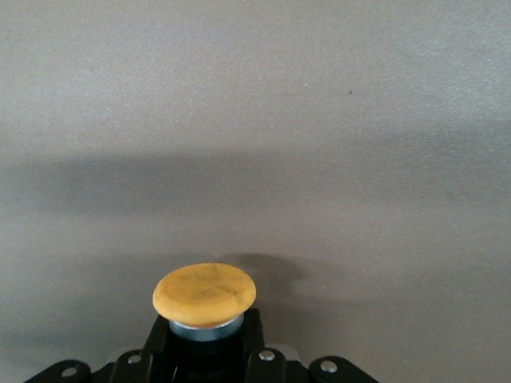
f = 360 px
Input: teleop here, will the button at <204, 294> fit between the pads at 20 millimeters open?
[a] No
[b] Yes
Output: [a] No
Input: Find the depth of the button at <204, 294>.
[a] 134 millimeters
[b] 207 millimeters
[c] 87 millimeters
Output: [a] 134 millimeters
